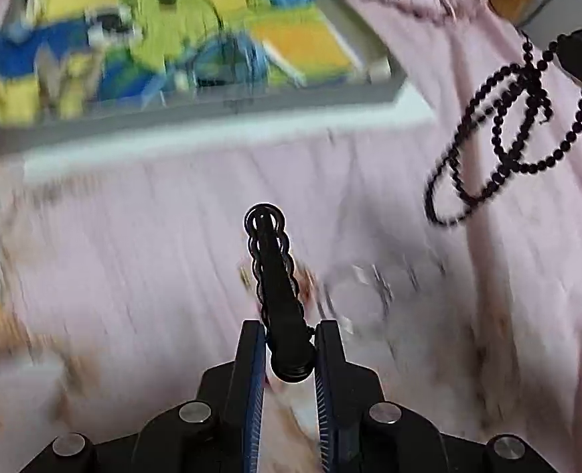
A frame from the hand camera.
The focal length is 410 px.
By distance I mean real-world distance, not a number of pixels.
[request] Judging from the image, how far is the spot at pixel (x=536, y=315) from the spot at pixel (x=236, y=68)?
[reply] 298mm
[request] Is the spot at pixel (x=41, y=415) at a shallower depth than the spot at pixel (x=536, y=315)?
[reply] Yes
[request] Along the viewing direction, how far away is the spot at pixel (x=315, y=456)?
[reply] 189mm
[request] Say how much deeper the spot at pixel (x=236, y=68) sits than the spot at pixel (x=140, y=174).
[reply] 40mm
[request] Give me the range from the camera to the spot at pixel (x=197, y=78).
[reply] 289mm
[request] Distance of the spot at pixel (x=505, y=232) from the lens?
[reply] 302mm
